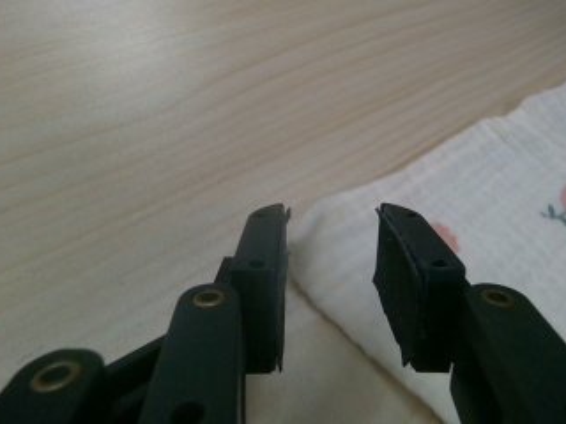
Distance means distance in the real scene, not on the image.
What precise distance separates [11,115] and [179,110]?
5.9 cm

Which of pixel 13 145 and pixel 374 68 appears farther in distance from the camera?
pixel 374 68

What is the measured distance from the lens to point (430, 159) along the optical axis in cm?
16.7

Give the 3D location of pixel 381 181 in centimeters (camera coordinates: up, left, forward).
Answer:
(1.3, -4.0, 15.6)

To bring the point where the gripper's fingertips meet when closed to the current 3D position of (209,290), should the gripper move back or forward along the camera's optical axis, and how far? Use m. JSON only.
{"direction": "back", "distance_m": 0.041}

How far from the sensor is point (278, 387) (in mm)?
112

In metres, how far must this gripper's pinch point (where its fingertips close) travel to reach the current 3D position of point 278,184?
0.041

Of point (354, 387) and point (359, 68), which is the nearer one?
point (354, 387)

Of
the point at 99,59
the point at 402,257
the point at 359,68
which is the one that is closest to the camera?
the point at 402,257

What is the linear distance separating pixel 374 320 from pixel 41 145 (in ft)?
0.426

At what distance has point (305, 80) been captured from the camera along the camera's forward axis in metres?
0.178

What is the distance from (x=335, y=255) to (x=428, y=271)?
6.5 centimetres

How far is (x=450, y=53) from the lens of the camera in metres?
0.210

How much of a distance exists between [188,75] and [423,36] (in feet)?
0.446

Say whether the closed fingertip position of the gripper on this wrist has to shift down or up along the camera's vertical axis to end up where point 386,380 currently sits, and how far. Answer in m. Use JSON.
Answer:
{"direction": "down", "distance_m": 0.045}

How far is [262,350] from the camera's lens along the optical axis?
0.075 metres

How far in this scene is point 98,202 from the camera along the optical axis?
13.0cm

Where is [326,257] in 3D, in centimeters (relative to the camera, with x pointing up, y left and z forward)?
(-1.6, -1.5, 13.5)

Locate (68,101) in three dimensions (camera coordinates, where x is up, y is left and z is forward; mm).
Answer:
(42, 82, 149)

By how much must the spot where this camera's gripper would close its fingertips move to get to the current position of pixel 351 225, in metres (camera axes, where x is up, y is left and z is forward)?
(0.003, -0.012, 0.030)

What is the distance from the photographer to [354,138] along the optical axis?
6.51 inches

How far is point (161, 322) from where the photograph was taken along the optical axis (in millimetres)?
115

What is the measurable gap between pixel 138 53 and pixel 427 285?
155mm

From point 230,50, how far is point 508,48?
167 mm

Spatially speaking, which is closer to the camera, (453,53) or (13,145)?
(13,145)

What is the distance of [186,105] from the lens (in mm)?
158

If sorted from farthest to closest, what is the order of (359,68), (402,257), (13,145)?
(359,68)
(13,145)
(402,257)
